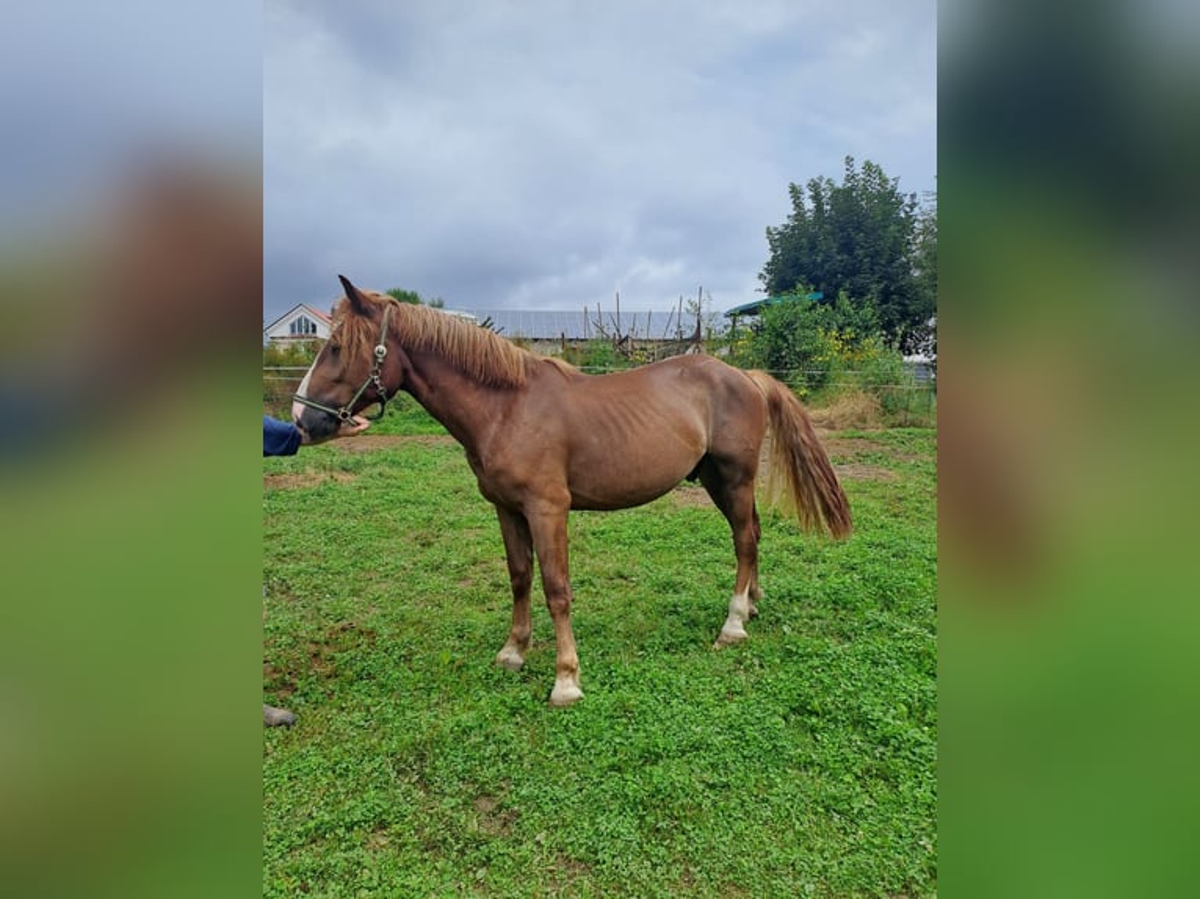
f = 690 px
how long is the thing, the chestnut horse Around 7.5 feet.
